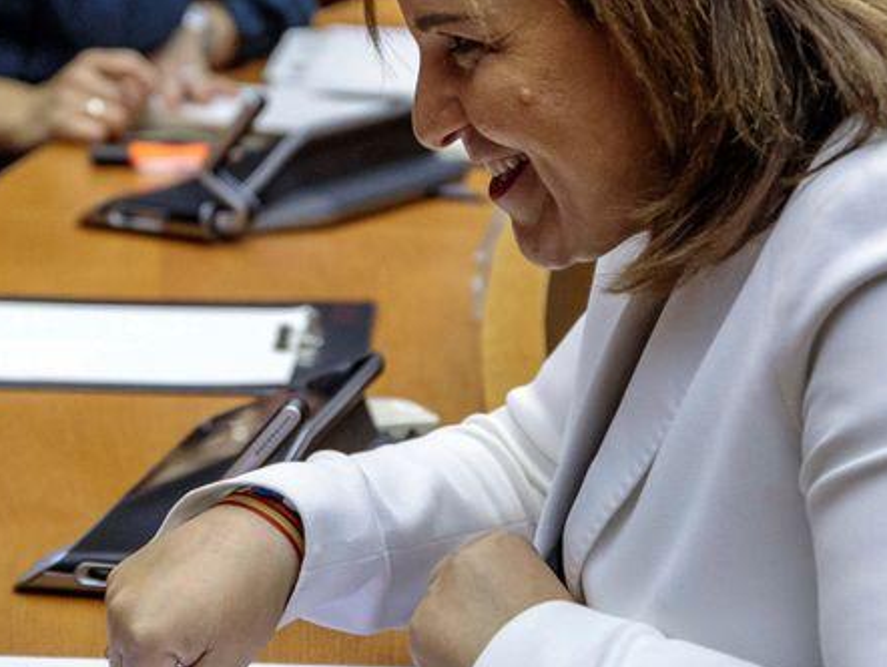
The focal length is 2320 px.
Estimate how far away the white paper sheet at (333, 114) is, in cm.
275.1
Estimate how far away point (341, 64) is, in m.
2.95
